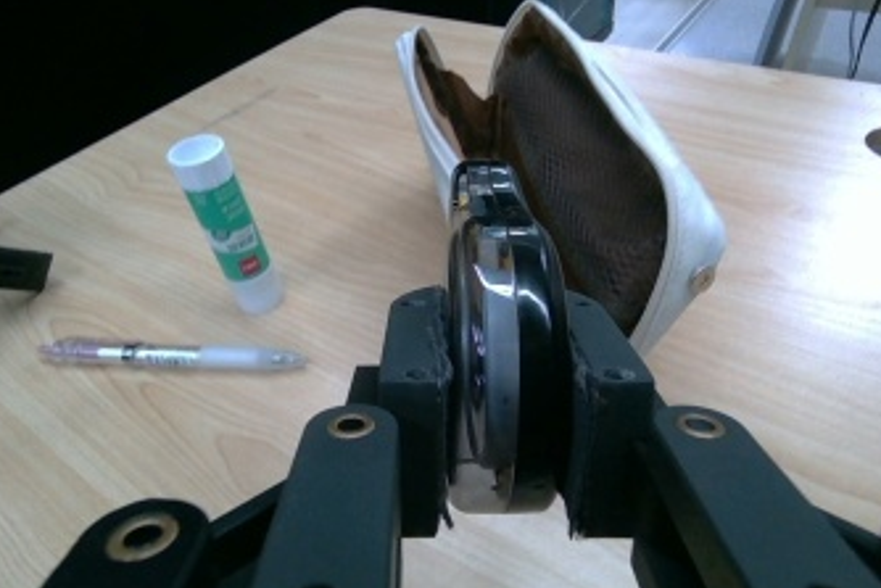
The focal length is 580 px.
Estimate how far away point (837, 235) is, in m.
0.314
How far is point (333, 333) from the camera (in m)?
0.299
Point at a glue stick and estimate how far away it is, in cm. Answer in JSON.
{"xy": [199, 159], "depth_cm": 25.0}
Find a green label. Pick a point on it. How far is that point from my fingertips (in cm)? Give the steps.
Where the fingertips would meet: at (489, 333), depth ≈ 11.2 cm
Green label: at (217, 204), depth ≈ 26.3 cm
Ahead = object depth - fingertip depth = 26.3 - 11.2 = 15.1 cm
Right of the fingertips ≈ -11.3 cm
Down from the fingertips ≈ -5.1 cm
Distance = sqrt(ahead^2 + right^2 + down^2) = sqrt(15.1^2 + (-11.3)^2 + (-5.1)^2) = 19.5 cm
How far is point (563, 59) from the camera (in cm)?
26.6
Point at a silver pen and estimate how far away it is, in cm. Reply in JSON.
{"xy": [69, 349], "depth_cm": 29.8}
